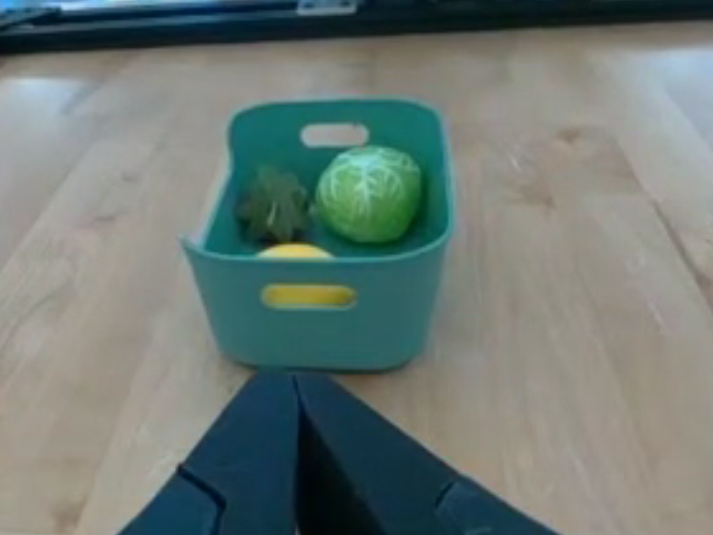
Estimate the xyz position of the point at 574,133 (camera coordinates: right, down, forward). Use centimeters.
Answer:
(12.7, -8.0, 52.1)

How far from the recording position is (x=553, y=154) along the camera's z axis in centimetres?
49.8

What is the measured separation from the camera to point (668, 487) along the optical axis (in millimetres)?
282

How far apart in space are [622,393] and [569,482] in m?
0.053

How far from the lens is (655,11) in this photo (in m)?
0.701

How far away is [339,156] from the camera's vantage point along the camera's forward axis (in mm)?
410

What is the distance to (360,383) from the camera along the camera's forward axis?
0.326 meters

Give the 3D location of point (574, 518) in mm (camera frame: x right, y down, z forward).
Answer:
(66, 78, 270)

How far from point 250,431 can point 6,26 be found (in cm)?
76.3

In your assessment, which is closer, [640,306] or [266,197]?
[640,306]

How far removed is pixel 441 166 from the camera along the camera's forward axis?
38.9 cm

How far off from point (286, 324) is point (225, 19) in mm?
475

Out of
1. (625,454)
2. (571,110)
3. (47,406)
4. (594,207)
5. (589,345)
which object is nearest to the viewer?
(625,454)

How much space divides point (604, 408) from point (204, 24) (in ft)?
1.729

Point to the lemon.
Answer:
(291, 250)

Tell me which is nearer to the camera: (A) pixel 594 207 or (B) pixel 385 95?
(A) pixel 594 207

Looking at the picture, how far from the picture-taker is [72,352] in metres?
0.344

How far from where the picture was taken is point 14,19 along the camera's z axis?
2.466ft
